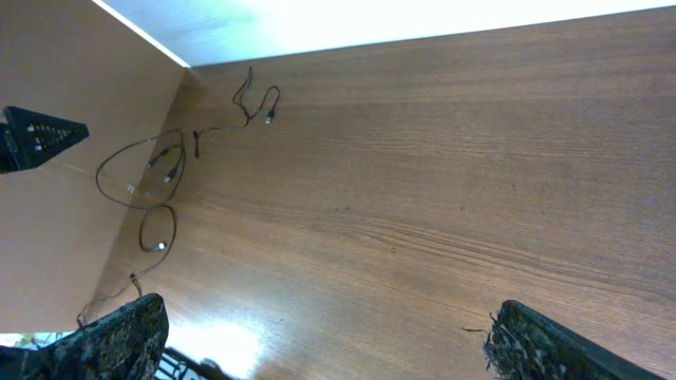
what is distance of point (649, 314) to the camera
39.6 centimeters.
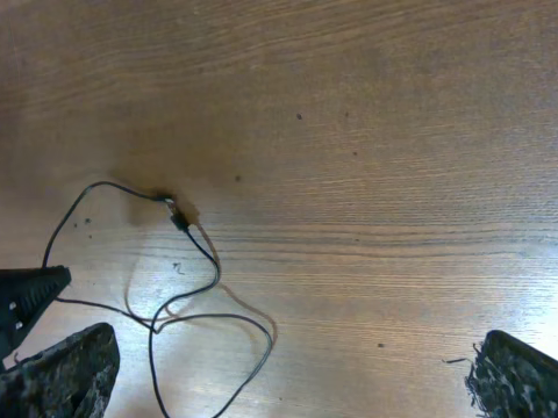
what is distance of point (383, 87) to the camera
27.6 centimeters.
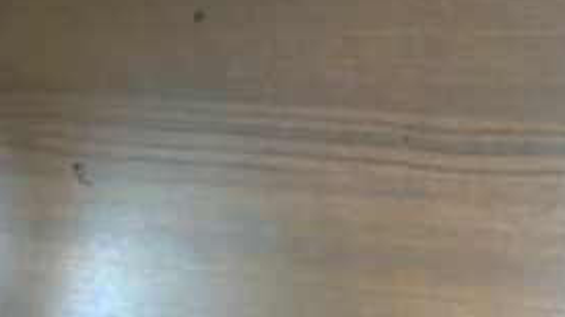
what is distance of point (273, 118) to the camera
34.2 centimeters.
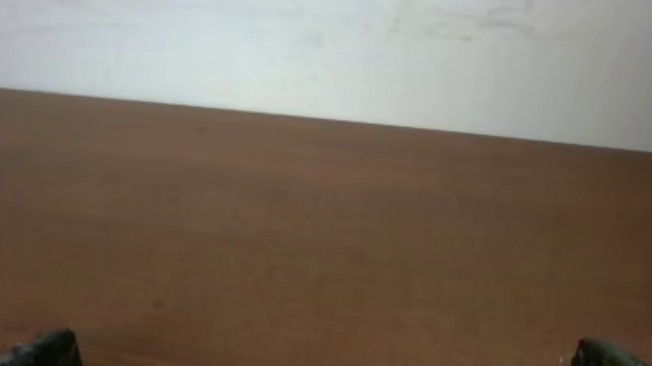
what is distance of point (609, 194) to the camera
50.7 centimeters.
